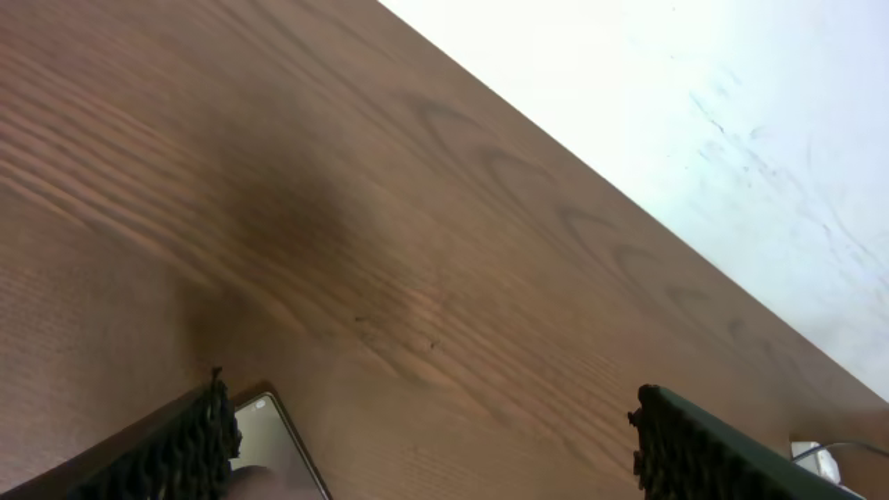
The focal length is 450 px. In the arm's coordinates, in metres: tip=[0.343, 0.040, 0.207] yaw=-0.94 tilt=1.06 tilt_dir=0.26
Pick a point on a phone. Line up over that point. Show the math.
Phone: pixel (272, 463)
Where the gripper would land: (236, 458)
Error right in the image ~ 0.019 m
Error up in the image ~ -0.001 m
Image right, in the arm's axes = (cos(yaw), sin(yaw)) = (cos(-0.94), sin(-0.94)) = (0.590, -0.808)
Image up, in the arm's axes = (-sin(yaw), cos(yaw)) = (0.808, 0.590)
Move = error right * image right + error up * image up = 0.019 * (0.590, -0.808) + (-0.001) * (0.808, 0.590) = (0.010, -0.016) m
Target = tip + move = (0.343, 0.040) + (0.010, -0.016) = (0.353, 0.024) m
Distance to move = sqrt(0.010**2 + (-0.016)**2) = 0.019 m
Lined up before the move (within 0.02 m)? 0.019 < 0.02, so yes
